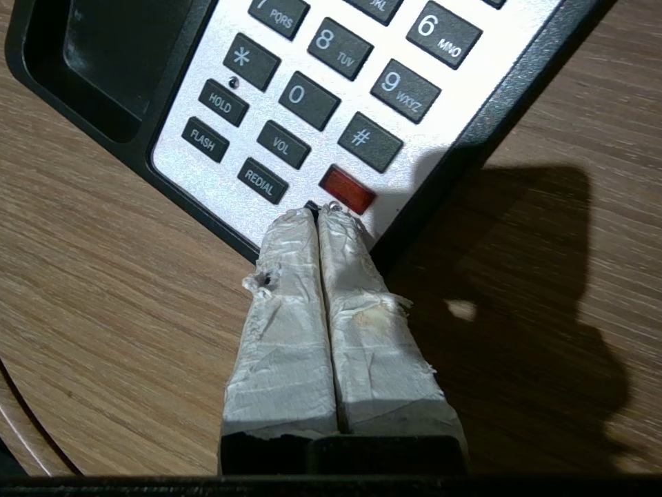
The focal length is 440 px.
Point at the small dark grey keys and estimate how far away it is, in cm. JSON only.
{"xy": [309, 104], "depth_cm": 11.7}
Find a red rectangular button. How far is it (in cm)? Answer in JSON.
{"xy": [347, 190], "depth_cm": 11.9}
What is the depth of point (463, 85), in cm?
10.3
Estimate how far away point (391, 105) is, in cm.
11.0
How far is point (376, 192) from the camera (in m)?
0.117
